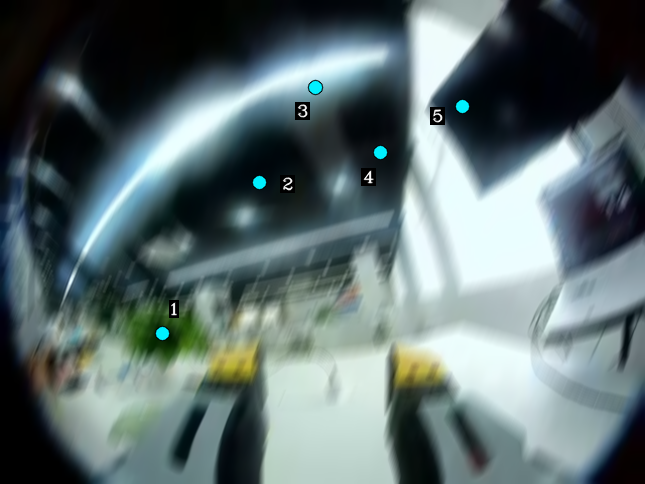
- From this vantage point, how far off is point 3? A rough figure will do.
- Approximately 5ft.
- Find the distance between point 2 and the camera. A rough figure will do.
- Roughly 9ft.
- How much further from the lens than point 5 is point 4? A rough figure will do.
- Estimated 7ft.
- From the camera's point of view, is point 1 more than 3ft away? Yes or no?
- No
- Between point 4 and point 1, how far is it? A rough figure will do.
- My estimate is 10ft.
